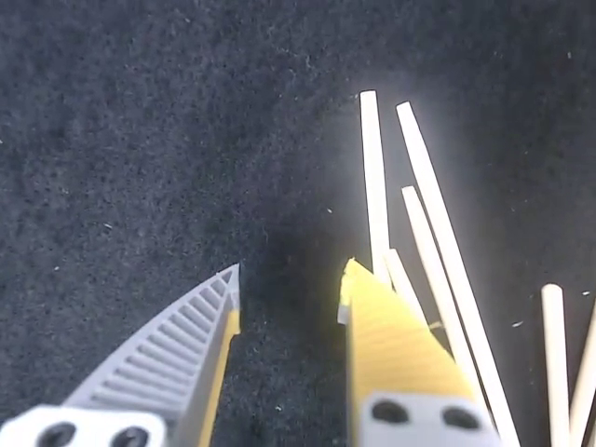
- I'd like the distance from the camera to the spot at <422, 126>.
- Approx. 5.2 in.
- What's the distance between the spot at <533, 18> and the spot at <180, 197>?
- Approx. 4.8 in.
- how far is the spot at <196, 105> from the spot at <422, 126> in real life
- Approx. 2.7 in.
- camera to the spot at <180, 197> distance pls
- Approx. 5.3 in.
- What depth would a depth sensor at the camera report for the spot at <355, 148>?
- Approx. 5.2 in.
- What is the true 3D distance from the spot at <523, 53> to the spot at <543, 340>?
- Approx. 3.7 in.
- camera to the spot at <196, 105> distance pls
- Approx. 5.1 in.
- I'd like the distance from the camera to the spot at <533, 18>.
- Approx. 5.0 in.
